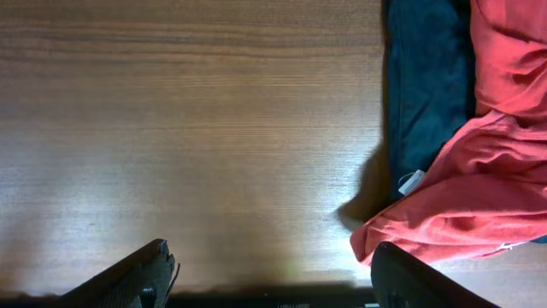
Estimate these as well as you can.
What would it take, sideways and vertically, for the arm to point at the blue fabric at (430, 51) in cm? Tell me briefly.
Answer:
15cm to the right and 5cm up.
Along the approach vector, what's the offset from the TCP to the blue fabric at (430, 51) in cm? Tell me briefly.
Answer:
The blue fabric at (430, 51): 20cm.
